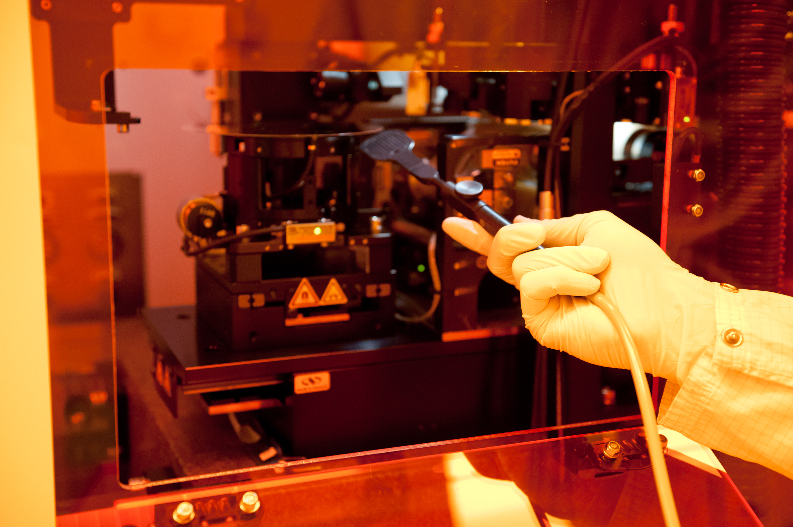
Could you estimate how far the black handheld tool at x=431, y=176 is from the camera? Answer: 694 mm.
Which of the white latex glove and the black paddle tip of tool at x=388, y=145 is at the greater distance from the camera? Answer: The black paddle tip of tool.
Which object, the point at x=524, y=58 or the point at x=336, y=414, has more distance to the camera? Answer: The point at x=336, y=414.
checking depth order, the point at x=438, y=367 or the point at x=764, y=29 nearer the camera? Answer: The point at x=764, y=29.
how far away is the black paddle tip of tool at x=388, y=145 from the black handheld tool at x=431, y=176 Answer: 52 mm.
